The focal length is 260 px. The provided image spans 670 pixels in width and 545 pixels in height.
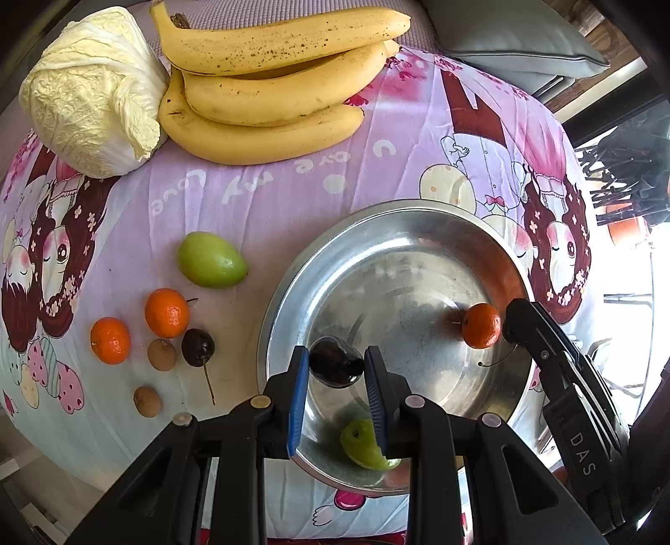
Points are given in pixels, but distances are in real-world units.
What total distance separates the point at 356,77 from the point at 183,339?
0.236m

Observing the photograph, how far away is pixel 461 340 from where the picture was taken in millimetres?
202

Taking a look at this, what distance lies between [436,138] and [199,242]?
0.230m

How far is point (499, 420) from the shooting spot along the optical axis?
6.1cm

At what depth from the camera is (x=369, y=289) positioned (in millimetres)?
194

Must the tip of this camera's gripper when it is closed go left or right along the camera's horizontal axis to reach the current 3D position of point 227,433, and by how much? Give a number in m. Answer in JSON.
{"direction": "left", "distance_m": 0.030}

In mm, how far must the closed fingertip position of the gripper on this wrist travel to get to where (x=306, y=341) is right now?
57

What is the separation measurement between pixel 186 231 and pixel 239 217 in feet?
0.149

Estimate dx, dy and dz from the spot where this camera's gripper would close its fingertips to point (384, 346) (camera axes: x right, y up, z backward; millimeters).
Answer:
(40, -11, -64)

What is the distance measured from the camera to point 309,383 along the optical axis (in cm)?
18.4

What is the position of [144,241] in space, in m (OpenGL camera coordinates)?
(-0.160, 0.040, -0.172)

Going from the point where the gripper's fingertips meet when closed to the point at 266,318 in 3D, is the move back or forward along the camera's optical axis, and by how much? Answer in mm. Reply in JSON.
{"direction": "forward", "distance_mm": 23}

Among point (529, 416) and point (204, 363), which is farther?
point (529, 416)

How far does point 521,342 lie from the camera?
11.6 centimetres

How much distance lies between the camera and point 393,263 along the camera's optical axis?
19.7 cm

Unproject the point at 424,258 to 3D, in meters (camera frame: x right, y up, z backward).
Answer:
(0.074, 0.025, -0.199)

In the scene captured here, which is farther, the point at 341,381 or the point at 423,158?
the point at 423,158

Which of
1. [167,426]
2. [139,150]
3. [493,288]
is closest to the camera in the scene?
[167,426]

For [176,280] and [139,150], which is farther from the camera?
[176,280]

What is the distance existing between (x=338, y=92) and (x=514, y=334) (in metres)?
0.200

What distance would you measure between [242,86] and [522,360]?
0.319 meters

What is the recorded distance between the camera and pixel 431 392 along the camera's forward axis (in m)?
0.198

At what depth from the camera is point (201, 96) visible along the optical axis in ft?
0.399

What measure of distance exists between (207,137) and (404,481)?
0.320 meters

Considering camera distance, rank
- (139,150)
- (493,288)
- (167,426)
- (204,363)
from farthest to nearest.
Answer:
(493,288)
(204,363)
(139,150)
(167,426)

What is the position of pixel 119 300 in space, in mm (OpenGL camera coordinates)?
(-190, -11, -168)

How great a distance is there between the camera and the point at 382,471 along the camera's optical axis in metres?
0.175
